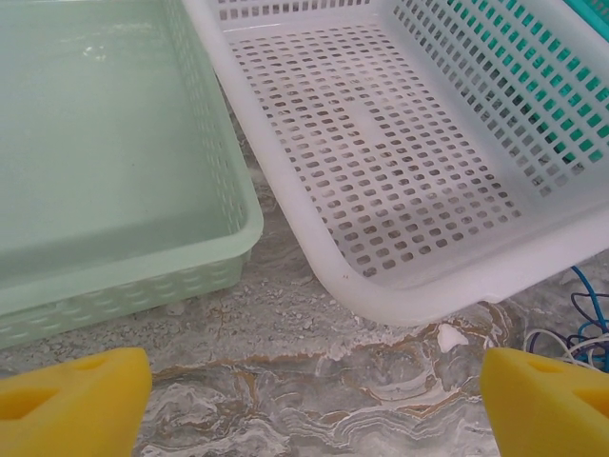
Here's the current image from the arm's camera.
Of the white basket at pixel (428, 137) and the teal basket at pixel (593, 18), the object farther from the gripper's fingertips is the teal basket.
In this photo, the way the white basket at pixel (428, 137) must go, left or right, to reach the light green basket at pixel (129, 209) is left.
The answer for where the white basket at pixel (428, 137) is vertically in the image relative to the light green basket at pixel (129, 209) is up.
